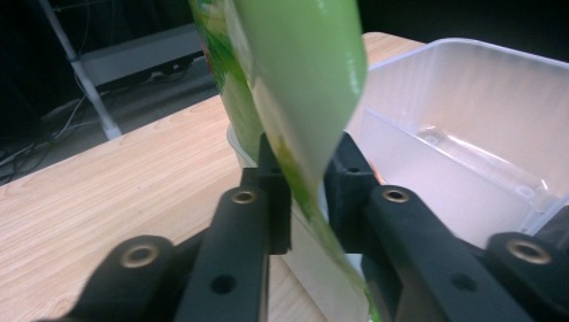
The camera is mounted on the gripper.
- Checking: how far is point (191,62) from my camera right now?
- The camera is separated from point (191,62) by 205.2 cm.
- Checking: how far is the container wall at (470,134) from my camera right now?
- The camera is separated from the container wall at (470,134) by 28.8 cm.
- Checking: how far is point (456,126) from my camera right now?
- The camera is separated from point (456,126) by 29.4 cm.
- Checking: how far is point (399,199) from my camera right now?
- The camera is separated from point (399,199) by 7.6 cm.
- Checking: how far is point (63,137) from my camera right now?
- The camera is separated from point (63,137) by 146.4 cm.
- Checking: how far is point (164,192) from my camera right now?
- The camera is separated from point (164,192) by 26.4 cm.
